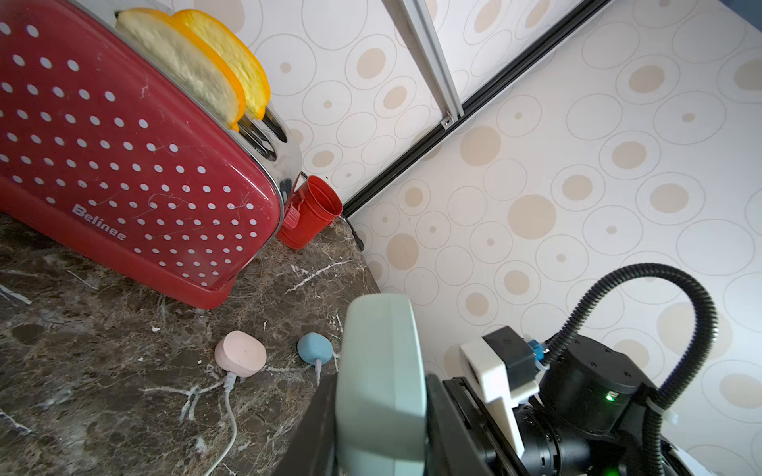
the blue oval case aperture needed: 57 mm
the blue oval case depth (from camera): 419 mm
